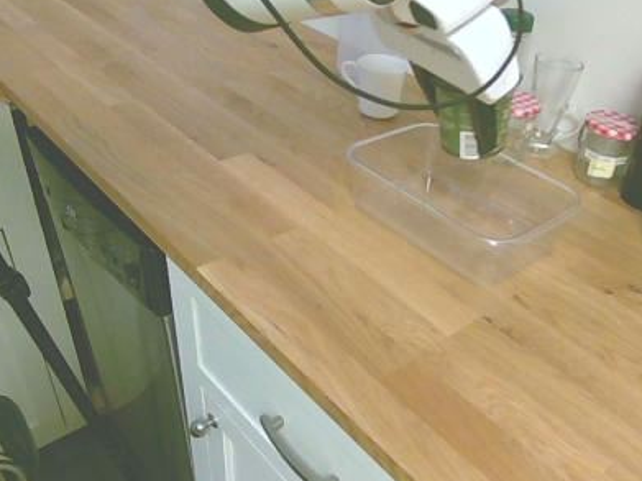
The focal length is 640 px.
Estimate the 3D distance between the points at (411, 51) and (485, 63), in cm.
13.2
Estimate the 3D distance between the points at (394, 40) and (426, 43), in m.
0.07
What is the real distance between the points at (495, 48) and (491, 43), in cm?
0.6
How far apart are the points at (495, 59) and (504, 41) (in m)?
0.02
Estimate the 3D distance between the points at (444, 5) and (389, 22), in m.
0.14
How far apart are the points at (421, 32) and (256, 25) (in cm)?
16.8
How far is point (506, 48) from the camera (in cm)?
54.5
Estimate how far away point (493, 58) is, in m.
0.54
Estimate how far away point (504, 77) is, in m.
0.56
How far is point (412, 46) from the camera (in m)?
0.64
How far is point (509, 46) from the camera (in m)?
0.55
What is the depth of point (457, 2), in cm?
51.5
